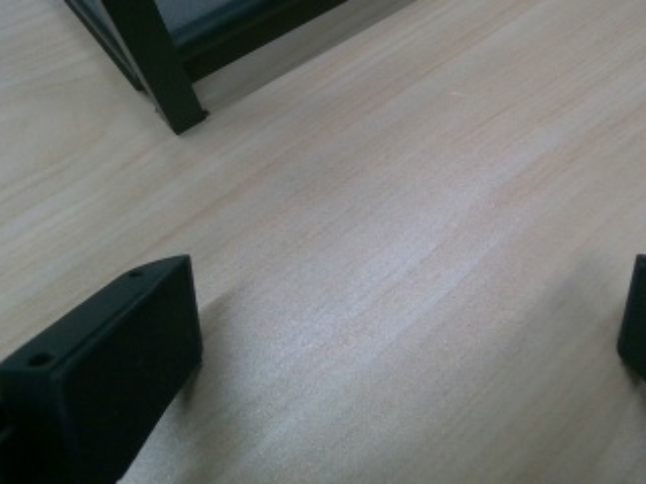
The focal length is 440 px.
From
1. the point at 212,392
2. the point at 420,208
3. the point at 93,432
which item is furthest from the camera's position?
the point at 420,208

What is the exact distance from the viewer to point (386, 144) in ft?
0.48

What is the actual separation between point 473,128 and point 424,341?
7.8 cm

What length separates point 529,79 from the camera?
0.16 meters

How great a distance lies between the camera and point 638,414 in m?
0.08

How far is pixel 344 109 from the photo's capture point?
0.516ft

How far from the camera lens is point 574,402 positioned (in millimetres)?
103

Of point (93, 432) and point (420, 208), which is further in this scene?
point (420, 208)

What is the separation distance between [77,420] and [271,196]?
86 millimetres

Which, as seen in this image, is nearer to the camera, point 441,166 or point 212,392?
point 212,392

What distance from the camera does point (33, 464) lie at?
0.07 meters

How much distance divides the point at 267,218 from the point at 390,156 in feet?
0.15

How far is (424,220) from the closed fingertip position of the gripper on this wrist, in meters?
0.03

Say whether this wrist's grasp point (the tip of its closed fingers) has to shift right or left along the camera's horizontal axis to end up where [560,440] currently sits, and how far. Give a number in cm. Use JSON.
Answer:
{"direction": "right", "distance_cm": 3.6}

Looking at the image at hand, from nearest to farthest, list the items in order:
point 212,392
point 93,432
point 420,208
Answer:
1. point 93,432
2. point 212,392
3. point 420,208

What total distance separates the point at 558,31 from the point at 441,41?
48 millimetres

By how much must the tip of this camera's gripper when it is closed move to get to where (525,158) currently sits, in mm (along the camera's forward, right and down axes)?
(28, 47, -35)

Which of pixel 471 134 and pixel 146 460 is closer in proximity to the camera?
pixel 146 460

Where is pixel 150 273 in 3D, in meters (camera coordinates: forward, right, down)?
(0.086, -0.032, 0.006)

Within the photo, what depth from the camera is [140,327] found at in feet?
0.25

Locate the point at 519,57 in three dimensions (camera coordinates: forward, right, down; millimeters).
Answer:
(163, 76, -72)

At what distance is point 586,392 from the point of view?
0.10 metres

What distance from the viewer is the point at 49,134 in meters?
0.16

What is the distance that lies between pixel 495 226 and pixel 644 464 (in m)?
0.07

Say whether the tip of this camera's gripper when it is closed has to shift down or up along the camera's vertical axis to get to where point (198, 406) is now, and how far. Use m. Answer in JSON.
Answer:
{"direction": "down", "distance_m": 0.027}

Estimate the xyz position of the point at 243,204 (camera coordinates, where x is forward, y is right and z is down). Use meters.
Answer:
(0.138, -0.024, -0.012)
